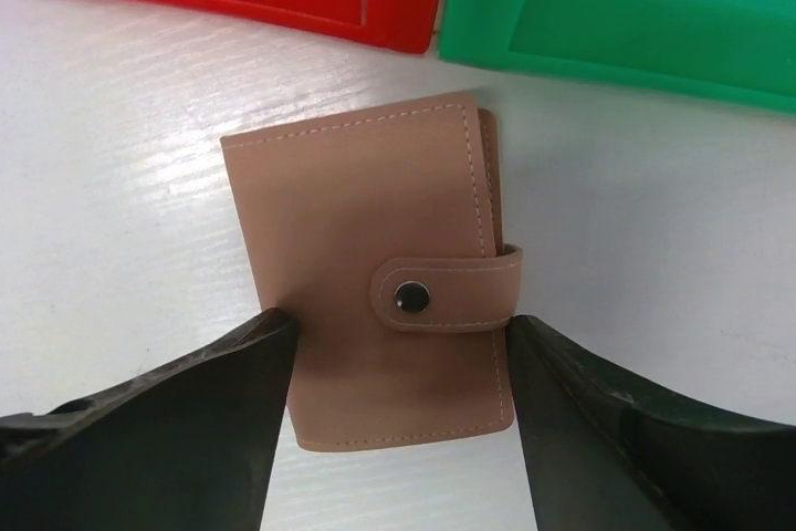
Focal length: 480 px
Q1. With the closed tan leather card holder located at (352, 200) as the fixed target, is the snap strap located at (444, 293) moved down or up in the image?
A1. Up.

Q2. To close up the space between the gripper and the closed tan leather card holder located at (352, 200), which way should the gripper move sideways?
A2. Left.

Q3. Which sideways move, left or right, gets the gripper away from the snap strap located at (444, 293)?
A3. Left.

